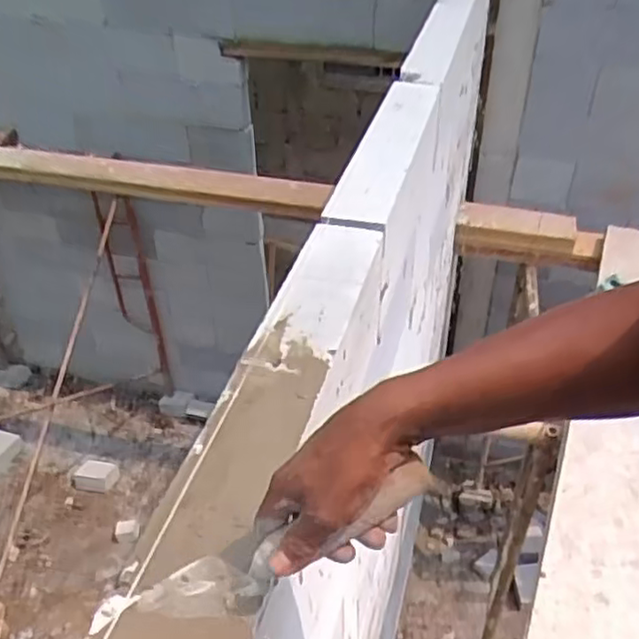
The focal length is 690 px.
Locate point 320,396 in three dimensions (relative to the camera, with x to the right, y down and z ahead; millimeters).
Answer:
(1, 84, 752)

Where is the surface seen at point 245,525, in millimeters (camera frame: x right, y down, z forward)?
(-66, 183, 604)

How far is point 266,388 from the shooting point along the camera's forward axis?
73.0 centimetres

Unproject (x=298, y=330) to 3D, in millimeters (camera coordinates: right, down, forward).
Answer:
(-25, 14, 838)

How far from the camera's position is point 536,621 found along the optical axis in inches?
56.68

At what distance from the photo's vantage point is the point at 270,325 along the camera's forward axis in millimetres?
839

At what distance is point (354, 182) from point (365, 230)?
14.4cm

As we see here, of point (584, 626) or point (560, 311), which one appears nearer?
point (560, 311)

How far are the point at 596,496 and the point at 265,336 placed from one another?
48.85 inches

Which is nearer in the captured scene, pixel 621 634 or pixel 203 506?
pixel 203 506

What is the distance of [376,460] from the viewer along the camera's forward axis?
0.426 metres

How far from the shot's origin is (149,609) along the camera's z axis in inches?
20.12

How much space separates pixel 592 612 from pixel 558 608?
0.250 feet

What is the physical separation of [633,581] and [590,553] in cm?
11.9

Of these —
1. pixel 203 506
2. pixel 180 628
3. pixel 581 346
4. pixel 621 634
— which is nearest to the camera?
pixel 581 346

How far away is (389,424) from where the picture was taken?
0.422m

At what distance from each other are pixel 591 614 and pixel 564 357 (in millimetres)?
1297

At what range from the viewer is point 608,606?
4.841 feet

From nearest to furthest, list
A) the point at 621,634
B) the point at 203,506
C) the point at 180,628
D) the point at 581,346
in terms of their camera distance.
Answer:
the point at 581,346 < the point at 180,628 < the point at 203,506 < the point at 621,634

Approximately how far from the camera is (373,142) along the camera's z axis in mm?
1182

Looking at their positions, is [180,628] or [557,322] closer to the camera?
[557,322]

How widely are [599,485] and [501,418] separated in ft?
4.760

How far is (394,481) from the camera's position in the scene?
0.461m
